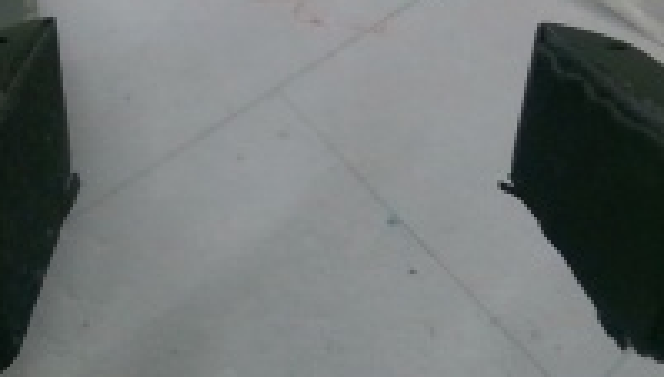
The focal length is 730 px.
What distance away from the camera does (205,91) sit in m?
0.173

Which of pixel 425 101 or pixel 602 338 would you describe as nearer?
pixel 602 338

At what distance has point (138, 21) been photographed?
180 mm

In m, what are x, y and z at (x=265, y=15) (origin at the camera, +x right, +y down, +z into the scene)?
(-0.018, -0.045, 0.185)

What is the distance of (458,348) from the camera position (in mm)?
151

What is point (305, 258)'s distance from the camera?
15.6cm

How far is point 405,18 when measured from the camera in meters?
0.189

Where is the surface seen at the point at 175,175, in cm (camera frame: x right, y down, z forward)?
(-3.6, -0.3, 16.2)

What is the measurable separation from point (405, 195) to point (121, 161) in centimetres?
6.5

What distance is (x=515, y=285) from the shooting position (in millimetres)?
159

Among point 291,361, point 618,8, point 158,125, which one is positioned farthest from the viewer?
point 618,8

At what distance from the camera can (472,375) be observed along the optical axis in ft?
0.491

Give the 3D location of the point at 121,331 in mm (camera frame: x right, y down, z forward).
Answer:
(-43, 29, 145)

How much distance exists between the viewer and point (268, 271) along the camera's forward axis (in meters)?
0.154

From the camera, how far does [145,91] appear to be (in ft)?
0.560

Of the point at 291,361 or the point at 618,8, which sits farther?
the point at 618,8

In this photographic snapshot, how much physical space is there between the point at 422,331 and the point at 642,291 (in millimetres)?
67

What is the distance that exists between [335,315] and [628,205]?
74 mm

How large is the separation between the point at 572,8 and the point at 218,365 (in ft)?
0.425

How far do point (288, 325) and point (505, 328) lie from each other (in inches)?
1.74

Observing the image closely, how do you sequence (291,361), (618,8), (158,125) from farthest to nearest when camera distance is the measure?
1. (618,8)
2. (158,125)
3. (291,361)

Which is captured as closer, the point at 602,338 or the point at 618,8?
the point at 602,338

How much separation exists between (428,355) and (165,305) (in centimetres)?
5.4
